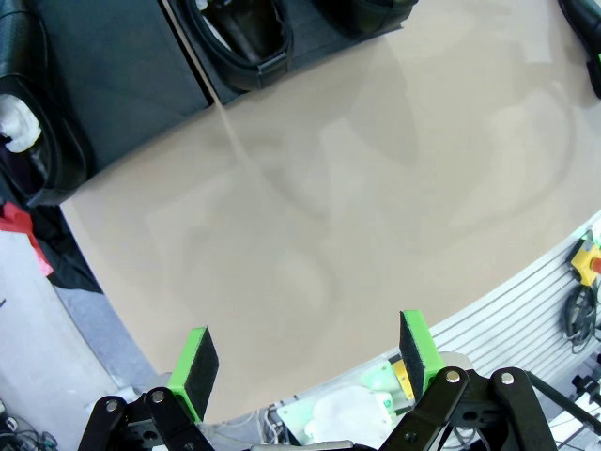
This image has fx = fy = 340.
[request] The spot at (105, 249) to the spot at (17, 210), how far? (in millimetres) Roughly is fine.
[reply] 533 millimetres
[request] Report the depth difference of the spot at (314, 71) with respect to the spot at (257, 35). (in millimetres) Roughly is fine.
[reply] 121 millimetres
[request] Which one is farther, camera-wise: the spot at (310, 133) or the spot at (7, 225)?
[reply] the spot at (7, 225)
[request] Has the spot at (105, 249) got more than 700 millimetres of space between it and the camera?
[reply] no
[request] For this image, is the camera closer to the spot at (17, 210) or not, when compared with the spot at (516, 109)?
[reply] no
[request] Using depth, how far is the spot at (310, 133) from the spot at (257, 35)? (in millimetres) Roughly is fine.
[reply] 153 millimetres
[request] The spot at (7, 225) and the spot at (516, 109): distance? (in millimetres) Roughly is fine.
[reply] 1108 millimetres
